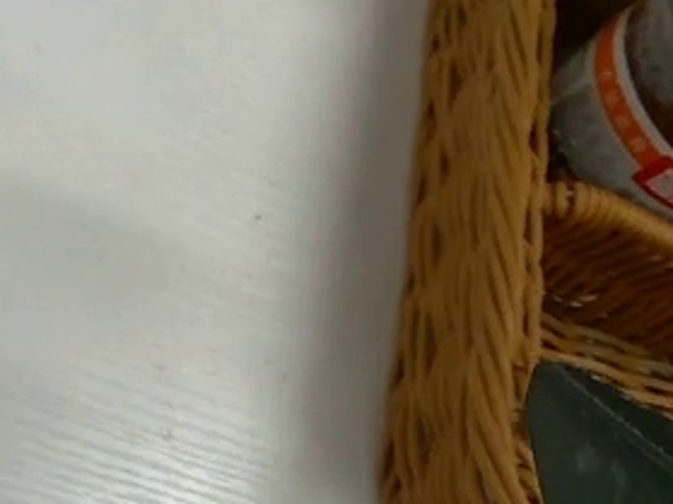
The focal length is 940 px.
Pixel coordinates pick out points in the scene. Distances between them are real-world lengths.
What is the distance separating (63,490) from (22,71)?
113mm

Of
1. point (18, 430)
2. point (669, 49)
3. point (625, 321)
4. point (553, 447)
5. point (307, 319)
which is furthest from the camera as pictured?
point (625, 321)

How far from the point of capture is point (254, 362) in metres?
0.251

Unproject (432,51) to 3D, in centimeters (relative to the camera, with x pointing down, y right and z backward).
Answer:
(-6.7, 3.2, -31.8)

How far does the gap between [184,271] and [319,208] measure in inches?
1.95

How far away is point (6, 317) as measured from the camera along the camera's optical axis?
0.224 meters

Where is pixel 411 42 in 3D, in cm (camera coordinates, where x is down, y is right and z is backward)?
(-7.1, 2.5, -32.5)

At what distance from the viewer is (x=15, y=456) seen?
21.2 centimetres

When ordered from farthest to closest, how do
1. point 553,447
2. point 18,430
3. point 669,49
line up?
point 669,49
point 18,430
point 553,447

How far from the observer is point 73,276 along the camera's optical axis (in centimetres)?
23.5

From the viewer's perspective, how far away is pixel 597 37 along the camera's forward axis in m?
0.266

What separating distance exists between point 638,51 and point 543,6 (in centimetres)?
3.4

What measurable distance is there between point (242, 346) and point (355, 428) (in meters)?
0.039

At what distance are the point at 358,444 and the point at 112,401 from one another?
6.9 centimetres

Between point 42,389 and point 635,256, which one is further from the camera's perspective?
point 635,256

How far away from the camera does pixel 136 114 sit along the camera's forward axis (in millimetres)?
262

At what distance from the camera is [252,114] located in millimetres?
282

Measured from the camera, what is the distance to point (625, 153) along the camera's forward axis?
0.254m

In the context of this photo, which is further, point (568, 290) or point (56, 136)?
point (568, 290)

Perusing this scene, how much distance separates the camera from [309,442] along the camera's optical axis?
0.249 metres

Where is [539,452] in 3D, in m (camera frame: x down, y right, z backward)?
(0.031, 0.031, -0.147)

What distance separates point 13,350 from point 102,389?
24 millimetres

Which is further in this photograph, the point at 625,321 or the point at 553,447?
the point at 625,321
